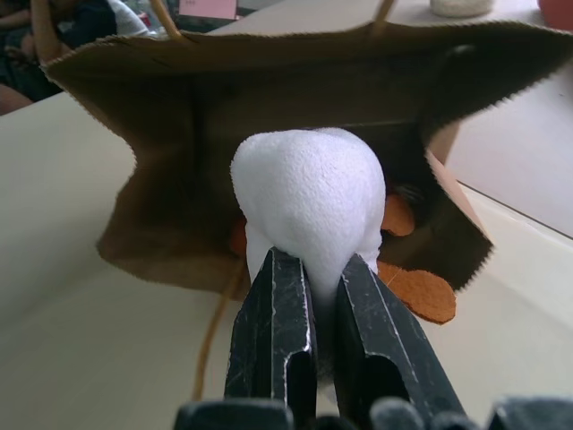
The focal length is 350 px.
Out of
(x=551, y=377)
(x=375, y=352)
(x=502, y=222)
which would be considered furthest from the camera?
(x=502, y=222)

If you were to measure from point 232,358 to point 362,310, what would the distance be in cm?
2.5

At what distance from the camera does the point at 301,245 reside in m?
0.075

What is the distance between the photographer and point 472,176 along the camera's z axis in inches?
9.88

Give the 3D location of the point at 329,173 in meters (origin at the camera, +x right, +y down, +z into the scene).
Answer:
(0.011, -0.010, 0.081)

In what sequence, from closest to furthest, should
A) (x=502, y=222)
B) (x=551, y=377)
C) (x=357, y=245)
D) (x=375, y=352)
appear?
(x=375, y=352) → (x=357, y=245) → (x=551, y=377) → (x=502, y=222)

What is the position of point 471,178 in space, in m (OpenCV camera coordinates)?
(0.134, -0.026, 0.250)

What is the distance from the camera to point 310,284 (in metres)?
0.073

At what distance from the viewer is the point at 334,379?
73mm

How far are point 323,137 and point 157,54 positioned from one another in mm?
87

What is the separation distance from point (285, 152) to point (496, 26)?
79 millimetres

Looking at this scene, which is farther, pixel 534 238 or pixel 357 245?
pixel 534 238

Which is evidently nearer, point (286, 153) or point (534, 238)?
point (286, 153)

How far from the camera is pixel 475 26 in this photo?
4.26 inches

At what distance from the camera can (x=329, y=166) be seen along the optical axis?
0.082 metres

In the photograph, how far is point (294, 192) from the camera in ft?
0.258

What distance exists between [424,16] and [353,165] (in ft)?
1.676

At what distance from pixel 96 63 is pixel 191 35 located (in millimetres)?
44

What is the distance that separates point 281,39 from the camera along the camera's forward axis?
0.407 feet

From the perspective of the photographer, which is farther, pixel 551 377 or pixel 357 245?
pixel 551 377

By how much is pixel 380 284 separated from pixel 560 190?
0.229 m

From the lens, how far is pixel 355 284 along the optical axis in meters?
0.070

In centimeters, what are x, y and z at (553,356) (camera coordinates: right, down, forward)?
(12.5, 6.5, 16.1)
